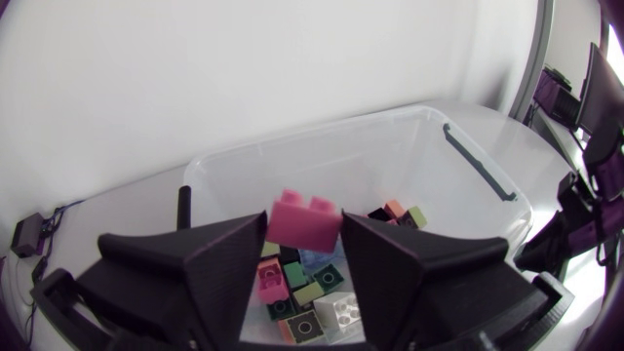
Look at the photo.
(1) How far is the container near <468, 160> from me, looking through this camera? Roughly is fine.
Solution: Roughly 0.19 metres from the viewpoint.
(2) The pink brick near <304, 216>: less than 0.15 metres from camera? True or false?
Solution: true
